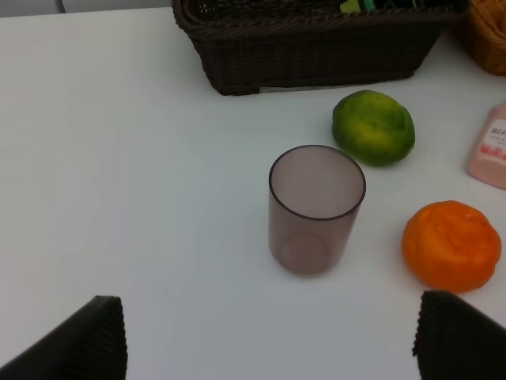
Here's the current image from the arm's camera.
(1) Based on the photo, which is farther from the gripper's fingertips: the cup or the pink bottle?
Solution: The pink bottle.
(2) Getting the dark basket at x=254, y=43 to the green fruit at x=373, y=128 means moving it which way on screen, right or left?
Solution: Right.
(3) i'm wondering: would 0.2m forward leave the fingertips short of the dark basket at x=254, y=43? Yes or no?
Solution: Yes.
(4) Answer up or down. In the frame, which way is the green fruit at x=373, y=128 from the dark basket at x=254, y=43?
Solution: Down.
